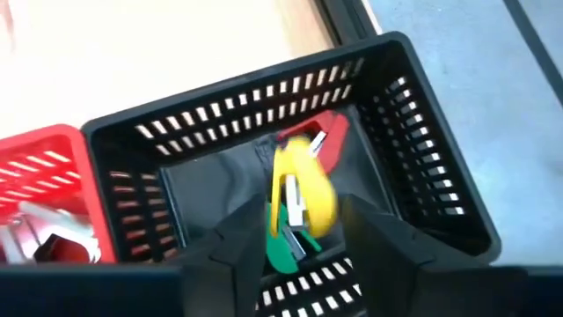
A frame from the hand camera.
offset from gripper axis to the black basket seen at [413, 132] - right by 58 millimeters / up by 17 millimeters
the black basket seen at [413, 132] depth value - 145 millimeters
